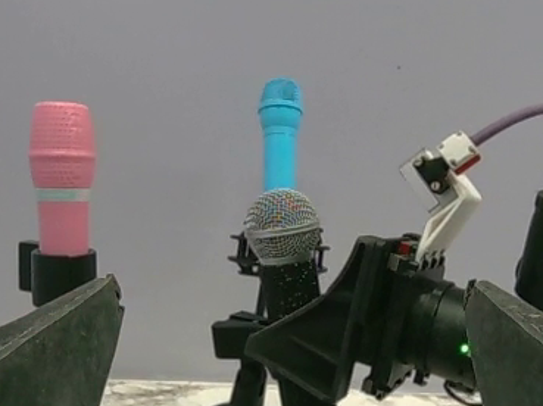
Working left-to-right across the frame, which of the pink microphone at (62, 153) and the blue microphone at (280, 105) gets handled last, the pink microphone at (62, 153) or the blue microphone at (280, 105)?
The blue microphone
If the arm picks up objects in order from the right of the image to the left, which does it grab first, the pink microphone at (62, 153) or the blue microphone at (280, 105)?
The blue microphone
